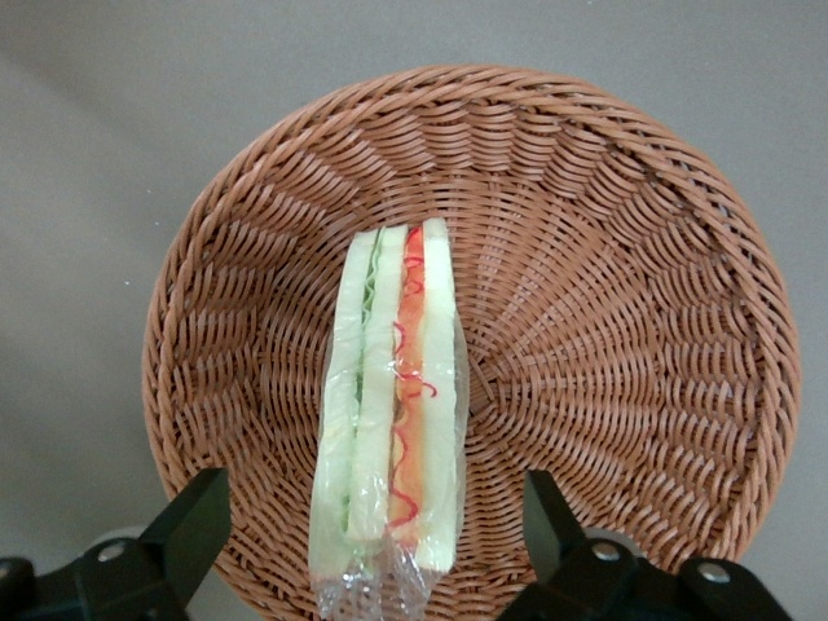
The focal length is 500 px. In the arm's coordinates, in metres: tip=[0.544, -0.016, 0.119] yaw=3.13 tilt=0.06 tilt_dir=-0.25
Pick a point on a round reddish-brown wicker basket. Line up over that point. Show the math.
Round reddish-brown wicker basket: pixel (621, 325)
Going straight down, the gripper lands at: (382, 471)
Gap right in the picture ≈ 0.111 m
Gap up in the picture ≈ 0.033 m
Picture right, in the arm's axes = (cos(yaw), sin(yaw)) = (cos(3.13), sin(3.13)) = (-1.000, 0.012)
Picture up, in the arm's axes = (-sin(yaw), cos(yaw)) = (-0.012, -1.000)
Move = gap right × picture right + gap up × picture up = 0.111 × (-1.000, 0.012) + 0.033 × (-0.012, -1.000) = (-0.111, -0.032) m
Goal = tip + move = (0.544, -0.016) + (-0.111, -0.032) = (0.433, -0.048) m
Distance to move = √((-0.111)² + (-0.032)²) = 0.116 m
Already lined up (within 0.02 m)? 0.116 ≥ 0.02, so no
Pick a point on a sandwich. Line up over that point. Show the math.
Sandwich: pixel (390, 390)
Going straight down, the gripper lands at: (382, 471)
Gap right in the picture ≈ 0.001 m
Gap up in the picture ≈ 0.022 m
Picture right, in the arm's axes = (cos(yaw), sin(yaw)) = (cos(3.13), sin(3.13)) = (-1.000, 0.012)
Picture up, in the arm's axes = (-sin(yaw), cos(yaw)) = (-0.012, -1.000)
Move = gap right × picture right + gap up × picture up = 0.001 × (-1.000, 0.012) + 0.022 × (-0.012, -1.000) = (-0.001, -0.022) m
Goal = tip + move = (0.544, -0.016) + (-0.001, -0.022) = (0.543, -0.038) m
Distance to move = √((-0.001)² + (-0.022)²) = 0.022 m
Already lined up (within 0.02 m)? 0.022 ≥ 0.02, so no
